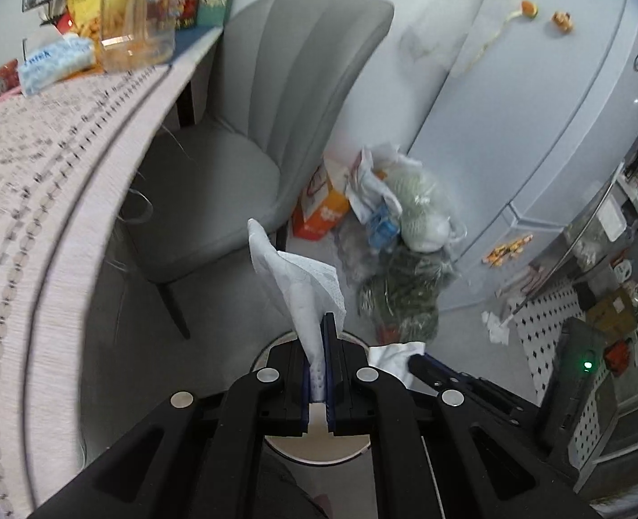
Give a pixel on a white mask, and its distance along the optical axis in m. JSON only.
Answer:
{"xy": [303, 284], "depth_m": 0.119}

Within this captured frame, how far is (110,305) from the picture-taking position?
74.5 centimetres

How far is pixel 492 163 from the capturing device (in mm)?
639

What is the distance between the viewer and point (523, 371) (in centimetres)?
102.8

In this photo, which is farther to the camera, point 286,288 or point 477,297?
point 477,297

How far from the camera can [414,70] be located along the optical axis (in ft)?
2.424

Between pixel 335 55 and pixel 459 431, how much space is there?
0.517 meters

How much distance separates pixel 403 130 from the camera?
953 millimetres

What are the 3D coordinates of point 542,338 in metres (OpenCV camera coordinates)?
(1.310, 0.473, 1.170)

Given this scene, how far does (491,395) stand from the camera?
188 millimetres

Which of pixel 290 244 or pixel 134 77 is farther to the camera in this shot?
pixel 290 244

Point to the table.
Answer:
(40, 180)

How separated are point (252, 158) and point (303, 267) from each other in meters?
0.596

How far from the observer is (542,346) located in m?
1.138

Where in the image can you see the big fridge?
(552, 113)

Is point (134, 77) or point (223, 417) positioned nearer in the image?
point (223, 417)

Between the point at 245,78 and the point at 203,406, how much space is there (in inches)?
29.42

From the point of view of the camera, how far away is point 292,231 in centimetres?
110.9

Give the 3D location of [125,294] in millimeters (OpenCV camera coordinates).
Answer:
(-670, 128, 784)

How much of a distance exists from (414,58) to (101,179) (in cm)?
95.1
